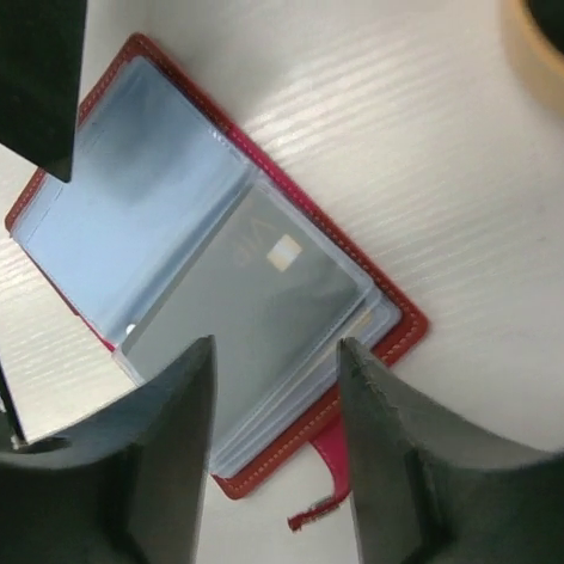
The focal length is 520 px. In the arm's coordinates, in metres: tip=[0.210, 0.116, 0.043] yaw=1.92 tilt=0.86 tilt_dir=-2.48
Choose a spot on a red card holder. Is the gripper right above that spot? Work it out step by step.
Red card holder: pixel (316, 429)
Where the gripper would land: (303, 331)
Error right in the picture ≈ 0.002 m
Error up in the picture ≈ -0.037 m
Picture right, in the arm's axes = (cos(yaw), sin(yaw)) = (cos(1.92), sin(1.92)) = (-0.342, 0.940)
Picture up, in the arm's axes = (-sin(yaw), cos(yaw)) = (-0.940, -0.342)
Move = error right × picture right + error up × picture up = 0.002 × (-0.342, 0.940) + (-0.037) × (-0.940, -0.342) = (0.034, 0.015) m
New position = tip + move = (0.210, 0.116) + (0.034, 0.015) = (0.244, 0.131) m
Distance to move = √(0.034² + 0.015²) = 0.037 m
Lined up (within 0.02 m)? 0.037 ≥ 0.02, so no
